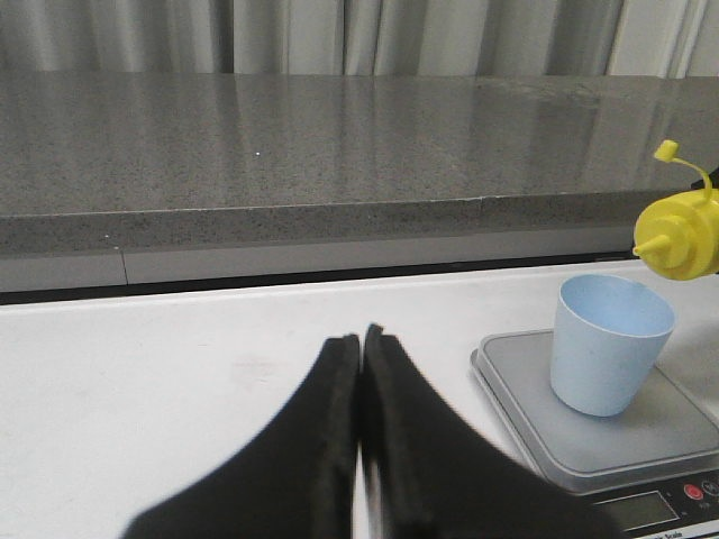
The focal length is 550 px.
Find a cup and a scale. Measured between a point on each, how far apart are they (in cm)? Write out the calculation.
Cup: at (585, 376), depth: about 38.3 cm
Scale: at (643, 463), depth: about 36.5 cm
Difference in the image plane: about 6.1 cm
Depth difference = 38.3 - 36.5 = 1.8 cm
Distance = sqrt(difference in the image plane^2 + depth difference^2) = sqrt(6.1^2 + 1.8^2) = 6.4 cm
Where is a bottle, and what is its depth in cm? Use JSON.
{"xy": [677, 227], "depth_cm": 37.8}
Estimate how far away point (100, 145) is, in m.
0.679
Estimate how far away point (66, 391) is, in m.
0.449
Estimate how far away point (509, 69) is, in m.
1.216
